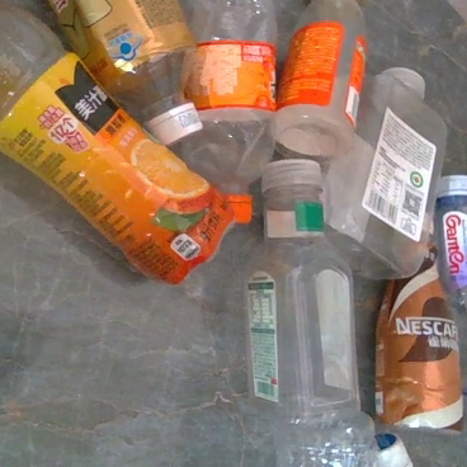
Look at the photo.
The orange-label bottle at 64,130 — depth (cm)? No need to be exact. 24 centimeters
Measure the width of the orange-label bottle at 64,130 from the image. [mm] 52 millimeters
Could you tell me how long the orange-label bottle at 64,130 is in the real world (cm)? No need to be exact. 12 centimeters
